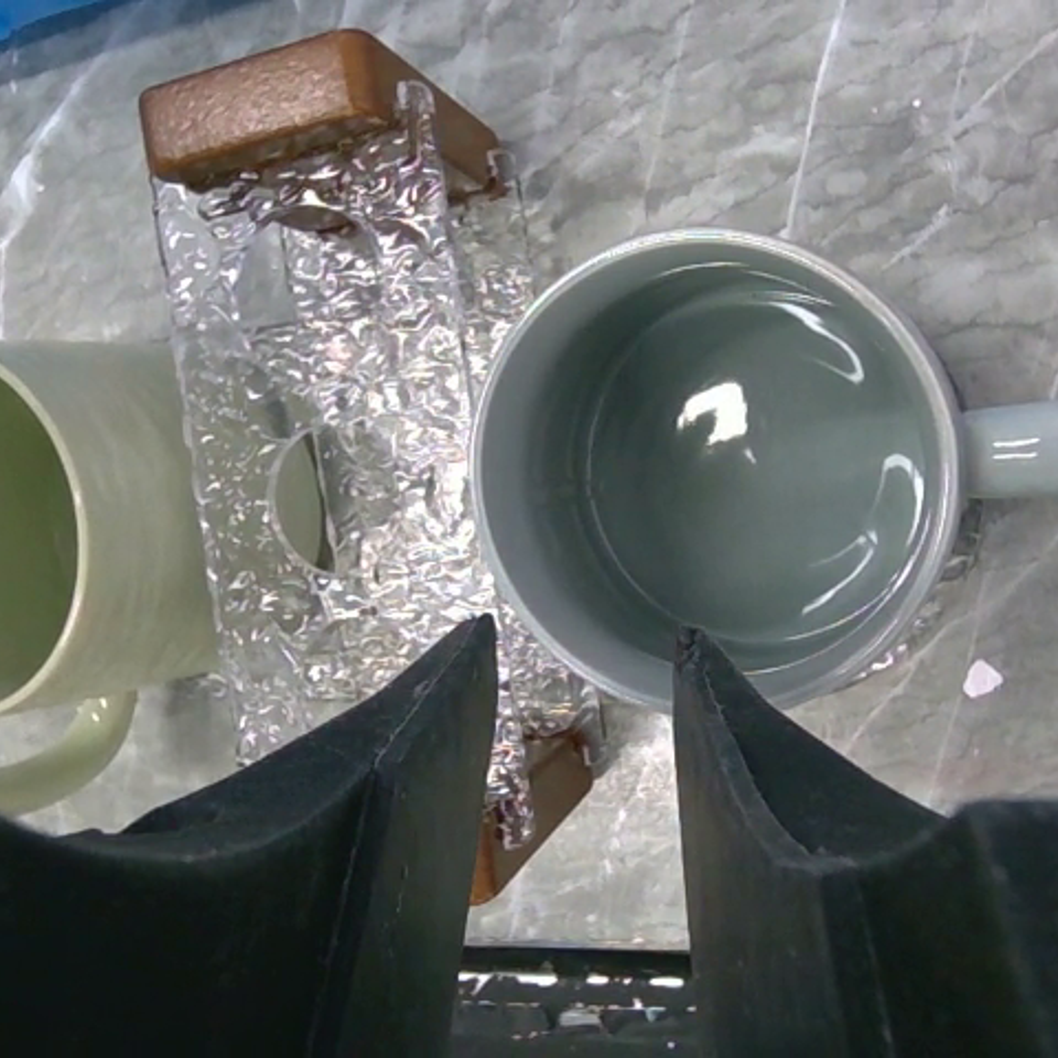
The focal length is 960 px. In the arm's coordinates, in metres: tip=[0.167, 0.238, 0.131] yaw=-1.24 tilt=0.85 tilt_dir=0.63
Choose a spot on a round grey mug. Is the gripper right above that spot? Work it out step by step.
Round grey mug: at (732, 457)
Going straight down, the gripper lands at: (734, 563)
Offset right in the picture ≈ -0.001 m
Offset up in the picture ≈ 0.028 m
Picture right, in the arm's axes = (cos(yaw), sin(yaw)) = (cos(-1.24), sin(-1.24)) = (0.325, -0.946)
Picture up, in the arm's axes = (-sin(yaw), cos(yaw)) = (0.946, 0.325)
Move = offset right * picture right + offset up * picture up = -0.001 * (0.325, -0.946) + 0.028 * (0.946, 0.325) = (0.026, 0.010) m
Goal = tip + move = (0.167, 0.238) + (0.026, 0.010) = (0.193, 0.248) m
Distance to move = sqrt(0.026^2 + 0.010^2) = 0.028 m
Lined up (within 0.02 m)? 0.028 >= 0.02, so no
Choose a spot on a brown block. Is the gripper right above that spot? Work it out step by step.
Brown block: at (305, 98)
Going straight down, the gripper lands at: (734, 563)
Offset right in the picture ≈ -0.077 m
Offset up in the picture ≈ 0.105 m
Picture right, in the arm's axes = (cos(yaw), sin(yaw)) = (cos(-1.24), sin(-1.24)) = (0.325, -0.946)
Picture up, in the arm's axes = (-sin(yaw), cos(yaw)) = (0.946, 0.325)
Move = offset right * picture right + offset up * picture up = -0.077 * (0.325, -0.946) + 0.105 * (0.946, 0.325) = (0.074, 0.107) m
Goal = tip + move = (0.167, 0.238) + (0.074, 0.107) = (0.241, 0.345) m
Distance to move = sqrt(0.074^2 + 0.107^2) = 0.130 m
Lined up (within 0.02 m)? 0.130 >= 0.02, so no
